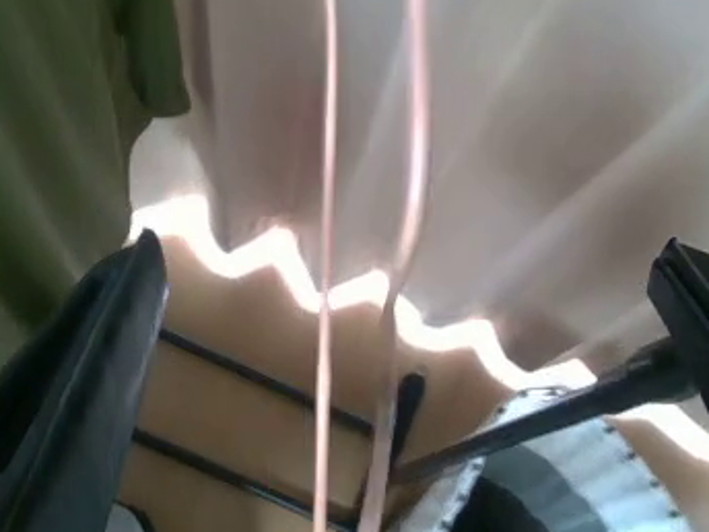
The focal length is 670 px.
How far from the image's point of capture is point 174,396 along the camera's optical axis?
3.263 ft

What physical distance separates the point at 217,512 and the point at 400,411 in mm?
312

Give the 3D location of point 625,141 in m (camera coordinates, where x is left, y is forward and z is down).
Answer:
(-0.249, 0.620, -0.115)

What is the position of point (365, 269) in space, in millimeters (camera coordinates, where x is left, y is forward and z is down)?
(-17, 1037, 5)

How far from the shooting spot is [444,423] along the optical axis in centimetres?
106.1

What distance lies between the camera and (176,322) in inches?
40.54

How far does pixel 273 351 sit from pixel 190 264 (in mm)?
187

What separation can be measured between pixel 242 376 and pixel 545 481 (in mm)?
466

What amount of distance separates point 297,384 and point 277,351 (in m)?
0.061

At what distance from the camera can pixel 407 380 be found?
1070 mm

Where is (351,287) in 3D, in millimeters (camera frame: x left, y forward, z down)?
(5, 1079, 35)

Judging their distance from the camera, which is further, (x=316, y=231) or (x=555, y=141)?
(x=316, y=231)

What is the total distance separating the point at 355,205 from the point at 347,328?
27.9 centimetres

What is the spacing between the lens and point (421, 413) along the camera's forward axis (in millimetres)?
1061

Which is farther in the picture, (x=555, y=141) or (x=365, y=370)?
(x=365, y=370)

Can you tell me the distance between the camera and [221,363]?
1.018 metres

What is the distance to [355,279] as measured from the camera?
106.8cm

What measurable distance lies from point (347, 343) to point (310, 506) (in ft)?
0.834

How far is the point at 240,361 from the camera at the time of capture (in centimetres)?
103.0

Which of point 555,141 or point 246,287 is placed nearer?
point 555,141

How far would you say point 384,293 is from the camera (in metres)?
1.079
